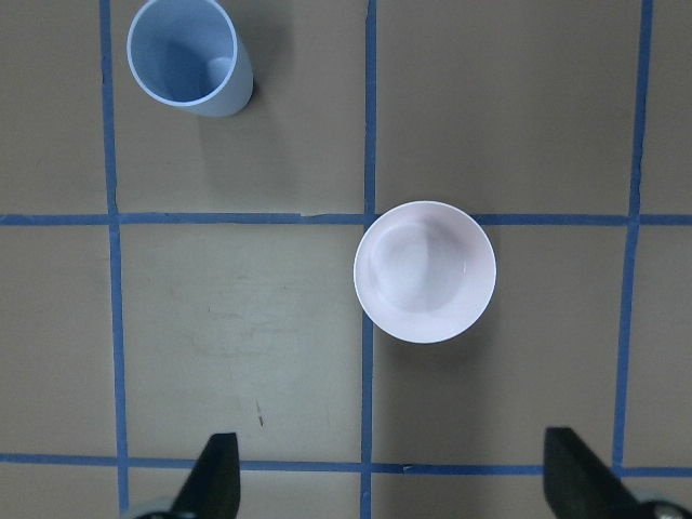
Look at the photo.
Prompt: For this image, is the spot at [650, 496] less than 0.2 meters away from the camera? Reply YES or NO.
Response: NO.

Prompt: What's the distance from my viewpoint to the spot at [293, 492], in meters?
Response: 0.495 meters.

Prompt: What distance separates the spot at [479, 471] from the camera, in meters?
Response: 0.486 meters.

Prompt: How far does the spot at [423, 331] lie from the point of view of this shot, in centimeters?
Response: 44.1 centimeters.

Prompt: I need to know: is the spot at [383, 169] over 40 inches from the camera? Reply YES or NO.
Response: NO.

